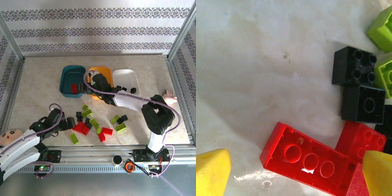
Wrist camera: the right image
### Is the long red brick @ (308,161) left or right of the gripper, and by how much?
0.9 cm right

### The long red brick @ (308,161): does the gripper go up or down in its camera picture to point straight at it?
Down

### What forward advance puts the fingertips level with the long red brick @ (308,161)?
Approximately 2.2 cm

